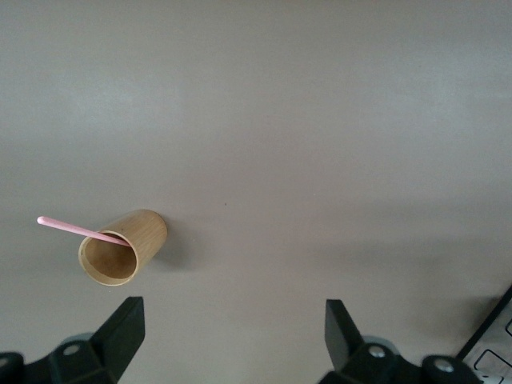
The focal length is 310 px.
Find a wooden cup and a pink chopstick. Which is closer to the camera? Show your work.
Wooden cup: at (109, 263), depth ≈ 45.2 cm
Pink chopstick: at (43, 220), depth ≈ 32.0 cm
Depths: 32.0 < 45.2
Closer to the camera: pink chopstick
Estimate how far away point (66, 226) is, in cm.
34.9
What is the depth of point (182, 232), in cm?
53.8
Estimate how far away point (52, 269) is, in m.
0.557
